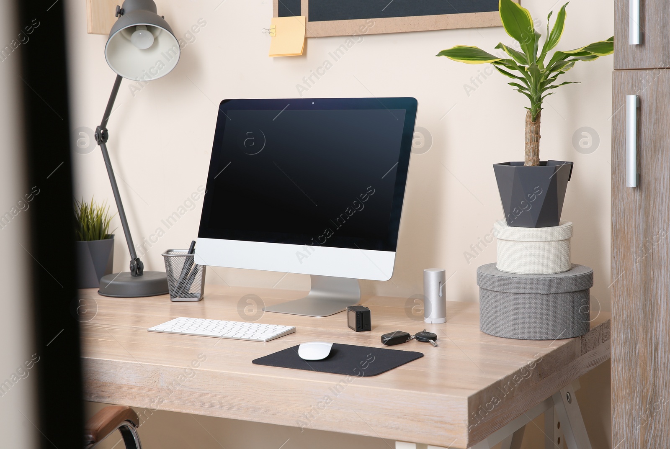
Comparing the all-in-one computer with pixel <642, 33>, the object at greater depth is the all-in-one computer.
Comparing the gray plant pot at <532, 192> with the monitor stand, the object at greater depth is the monitor stand.
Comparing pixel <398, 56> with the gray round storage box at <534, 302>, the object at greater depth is pixel <398, 56>.
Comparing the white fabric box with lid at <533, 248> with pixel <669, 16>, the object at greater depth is the white fabric box with lid at <533, 248>.
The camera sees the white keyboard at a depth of 192 cm.
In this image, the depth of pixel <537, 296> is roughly 181 cm.
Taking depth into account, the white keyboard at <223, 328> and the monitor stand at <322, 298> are 32 cm apart.
